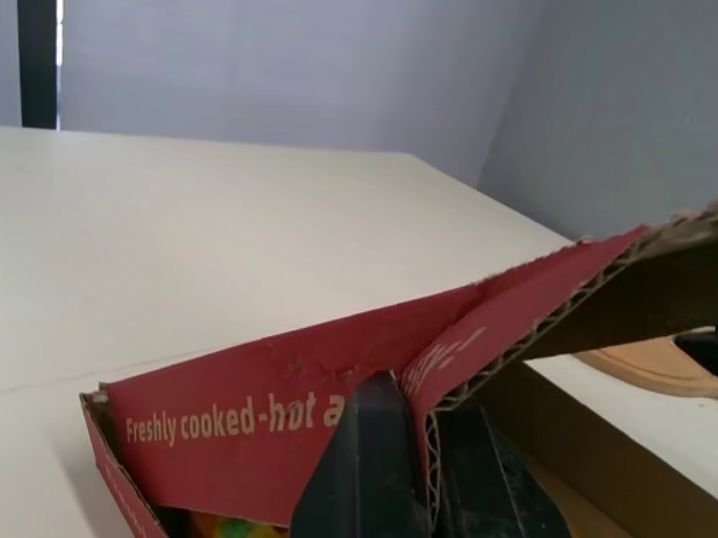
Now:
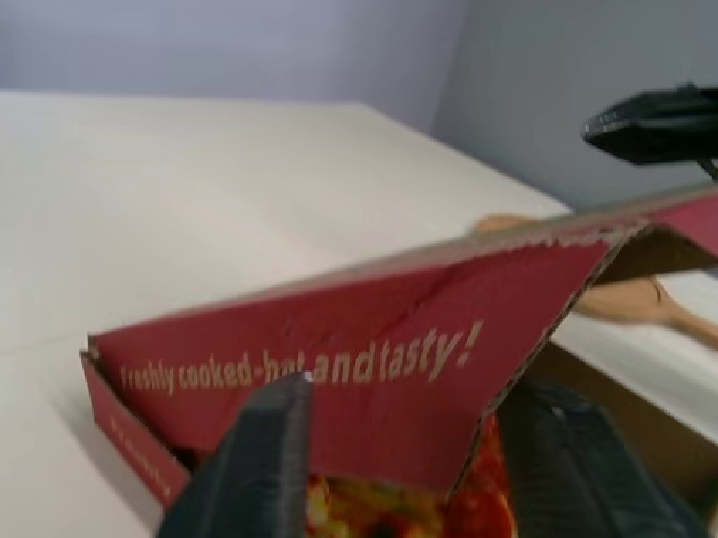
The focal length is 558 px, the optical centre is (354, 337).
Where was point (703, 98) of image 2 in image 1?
moved
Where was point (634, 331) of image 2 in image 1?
[682, 401]
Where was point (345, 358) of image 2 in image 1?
hidden
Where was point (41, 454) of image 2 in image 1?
[33, 504]
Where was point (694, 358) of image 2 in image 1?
out of view
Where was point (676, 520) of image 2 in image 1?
on the gripper
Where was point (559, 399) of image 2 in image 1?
on the gripper
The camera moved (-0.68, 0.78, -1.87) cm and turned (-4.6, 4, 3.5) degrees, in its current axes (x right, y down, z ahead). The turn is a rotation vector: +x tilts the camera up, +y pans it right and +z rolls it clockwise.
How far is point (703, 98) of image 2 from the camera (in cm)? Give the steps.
Match in image 1: it moved, so can't triangulate
Estimated depth ≈ 24.4 cm
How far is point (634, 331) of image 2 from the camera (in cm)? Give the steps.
Match in image 1: (682, 401)
Lens distortion: small
Corrected for the turn = (682, 401) rotated by (4.6, -4, -3.5) degrees = (632, 336)
Shift in y = 336 - 331 = 5 px, too small to triangulate
Estimated depth ≈ 49.2 cm
